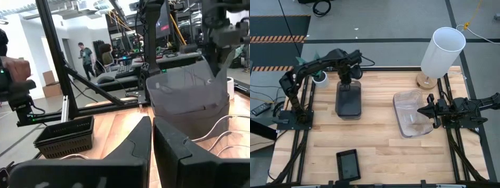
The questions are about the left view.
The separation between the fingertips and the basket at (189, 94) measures 13.2 inches.
